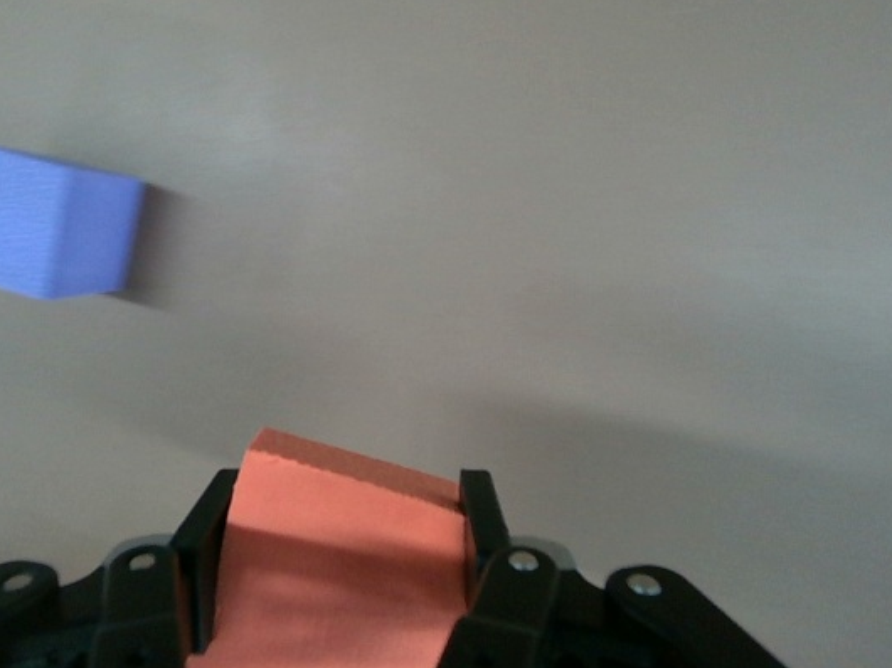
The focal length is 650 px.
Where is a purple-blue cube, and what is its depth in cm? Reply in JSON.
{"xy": [34, 226], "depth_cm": 28.2}
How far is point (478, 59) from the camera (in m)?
0.30
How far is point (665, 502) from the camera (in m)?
0.30
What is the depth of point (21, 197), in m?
0.28
